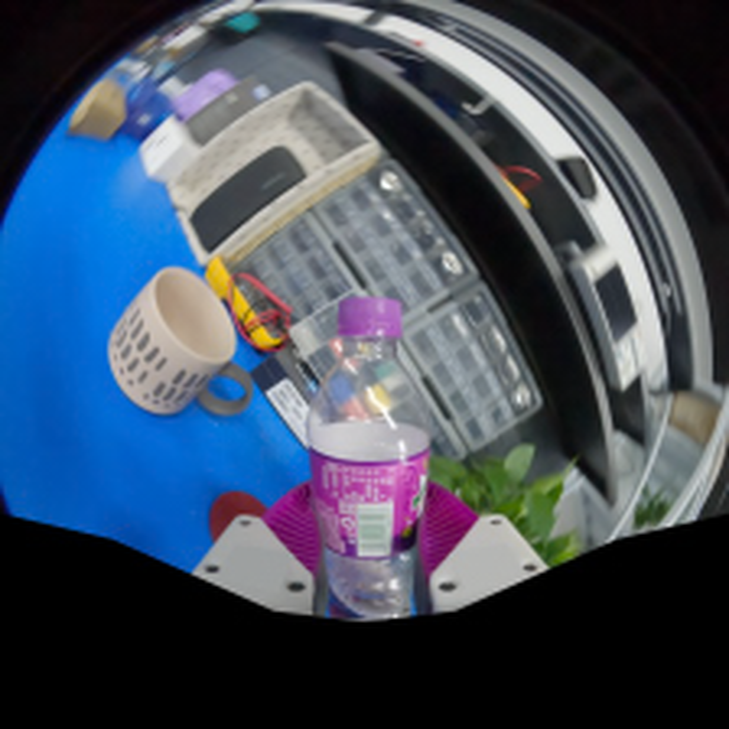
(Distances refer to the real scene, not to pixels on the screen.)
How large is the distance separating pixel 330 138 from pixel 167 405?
0.518 metres

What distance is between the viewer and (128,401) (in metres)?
0.169

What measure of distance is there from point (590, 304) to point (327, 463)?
40.8cm

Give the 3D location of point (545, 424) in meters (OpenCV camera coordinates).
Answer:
(0.502, 0.171, 0.669)

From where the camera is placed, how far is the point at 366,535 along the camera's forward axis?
0.347 ft

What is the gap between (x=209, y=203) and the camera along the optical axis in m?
0.378

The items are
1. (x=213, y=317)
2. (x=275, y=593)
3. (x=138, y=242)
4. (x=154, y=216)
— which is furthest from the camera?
(x=154, y=216)

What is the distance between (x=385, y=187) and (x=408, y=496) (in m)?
0.495

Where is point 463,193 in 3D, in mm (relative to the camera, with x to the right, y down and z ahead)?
(176, -305, 424)

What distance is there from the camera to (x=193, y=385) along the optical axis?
187mm

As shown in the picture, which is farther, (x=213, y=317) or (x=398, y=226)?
(x=398, y=226)

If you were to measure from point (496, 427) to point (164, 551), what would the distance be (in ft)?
1.807

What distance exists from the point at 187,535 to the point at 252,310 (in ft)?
1.079

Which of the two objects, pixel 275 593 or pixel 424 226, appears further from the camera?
pixel 424 226

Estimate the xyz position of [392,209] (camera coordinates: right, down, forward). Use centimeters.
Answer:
(4.6, -26.9, 44.6)

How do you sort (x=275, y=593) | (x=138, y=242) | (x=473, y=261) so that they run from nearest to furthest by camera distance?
1. (x=275, y=593)
2. (x=138, y=242)
3. (x=473, y=261)

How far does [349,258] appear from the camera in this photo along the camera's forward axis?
0.469 metres

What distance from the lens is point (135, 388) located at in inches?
6.26

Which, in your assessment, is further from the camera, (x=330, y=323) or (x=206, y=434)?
(x=330, y=323)

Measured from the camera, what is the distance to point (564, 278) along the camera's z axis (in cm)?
31.7

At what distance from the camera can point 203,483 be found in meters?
0.202

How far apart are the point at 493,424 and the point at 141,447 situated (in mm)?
546

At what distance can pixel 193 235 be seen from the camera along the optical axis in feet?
1.290
